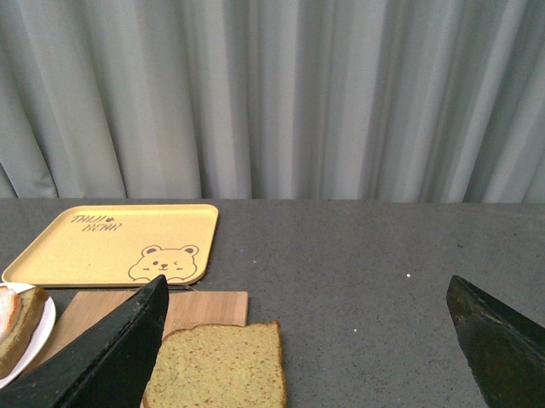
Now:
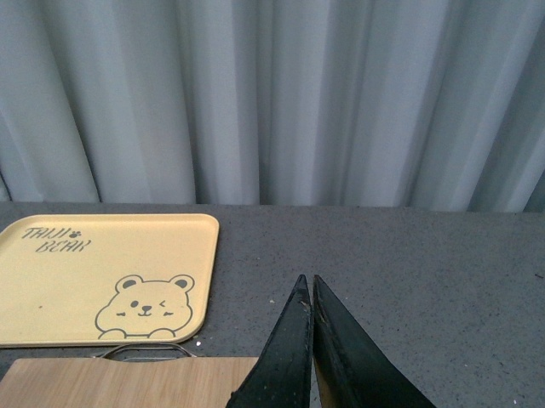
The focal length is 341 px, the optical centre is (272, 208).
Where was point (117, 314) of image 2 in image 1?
[144, 269]
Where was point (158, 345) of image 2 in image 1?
[173, 286]
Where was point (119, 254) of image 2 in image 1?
[143, 232]
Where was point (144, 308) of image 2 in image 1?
[162, 266]
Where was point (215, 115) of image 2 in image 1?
[216, 128]
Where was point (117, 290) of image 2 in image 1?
[143, 254]
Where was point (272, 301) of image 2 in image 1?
[254, 261]
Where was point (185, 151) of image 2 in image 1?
[192, 156]
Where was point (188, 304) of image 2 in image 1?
[194, 263]
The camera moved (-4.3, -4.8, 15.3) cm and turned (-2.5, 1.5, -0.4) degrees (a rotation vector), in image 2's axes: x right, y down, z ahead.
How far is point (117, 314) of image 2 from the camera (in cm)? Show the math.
Match in image 1: (144, 269)
Lens distortion: small
Corrected for the turn = (144, 269) rotated by (2.5, -1.5, 0.4) degrees = (134, 253)
Disparity in y = 253 - 314 = -61 px
Pixels from centre = 253 - 208 = 45 px
Depth = (focal length * move down - pixels from centre * move ahead) / disparity = (341 * (-4.8) - 45 * 15.3) / (-61) = (-1636.8 - 688.5) / (-61) = -2325.3 / (-61) = 38.1 cm
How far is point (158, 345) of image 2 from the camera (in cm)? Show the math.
Match in image 1: (173, 286)
Lens distortion: small
Corrected for the turn = (173, 286) rotated by (2.5, -1.5, 0.4) degrees = (164, 270)
Disparity in y = 270 - 345 = -75 px
Pixels from centre = 270 - 208 = 62 px
Depth = (focal length * move down - pixels from centre * move ahead) / disparity = (341 * (-4.8) - 62 * 15.3) / (-75) = (-1636.8 - 948.6) / (-75) = -2585.4 / (-75) = 34.5 cm
